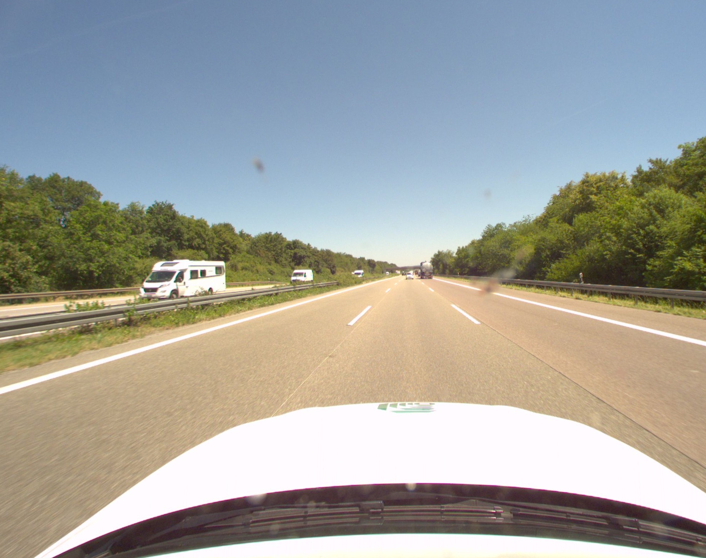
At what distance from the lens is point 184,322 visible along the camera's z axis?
12251mm

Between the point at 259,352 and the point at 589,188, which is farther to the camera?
the point at 589,188

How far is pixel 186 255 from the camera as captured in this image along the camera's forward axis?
5492 cm

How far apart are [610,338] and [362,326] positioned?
20.0 feet

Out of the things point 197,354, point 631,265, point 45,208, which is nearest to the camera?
point 197,354

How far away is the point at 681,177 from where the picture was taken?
30.3 metres

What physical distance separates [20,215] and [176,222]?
23178 millimetres

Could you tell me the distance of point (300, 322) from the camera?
11.5m

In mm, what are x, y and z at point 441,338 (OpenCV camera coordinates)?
(2038, 1324, 7770)

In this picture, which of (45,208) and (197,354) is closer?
(197,354)

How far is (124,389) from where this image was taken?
5367 mm

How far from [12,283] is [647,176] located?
6100 centimetres

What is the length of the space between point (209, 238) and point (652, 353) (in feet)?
218

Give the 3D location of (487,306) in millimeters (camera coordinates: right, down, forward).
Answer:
(5788, 1166, 14363)

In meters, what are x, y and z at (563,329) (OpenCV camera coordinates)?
(5.36, 1.26, 8.31)

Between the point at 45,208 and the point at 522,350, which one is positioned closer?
the point at 522,350

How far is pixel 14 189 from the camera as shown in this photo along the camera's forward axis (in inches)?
1611

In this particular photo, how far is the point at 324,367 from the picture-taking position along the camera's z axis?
19.1 ft

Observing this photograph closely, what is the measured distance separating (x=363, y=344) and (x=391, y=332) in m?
1.59

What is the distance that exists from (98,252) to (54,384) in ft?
136

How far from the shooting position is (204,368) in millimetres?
6207

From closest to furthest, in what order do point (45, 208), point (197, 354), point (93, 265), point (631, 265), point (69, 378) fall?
point (69, 378) < point (197, 354) < point (631, 265) < point (93, 265) < point (45, 208)

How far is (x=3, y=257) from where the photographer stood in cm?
3579
